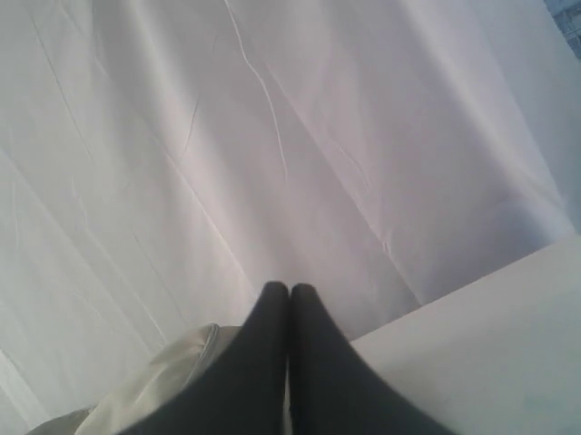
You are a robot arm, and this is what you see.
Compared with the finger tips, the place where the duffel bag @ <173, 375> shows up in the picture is lower.
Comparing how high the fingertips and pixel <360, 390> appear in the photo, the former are higher.
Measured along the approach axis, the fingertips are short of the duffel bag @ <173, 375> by 22.8 cm.
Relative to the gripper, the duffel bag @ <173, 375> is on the left.
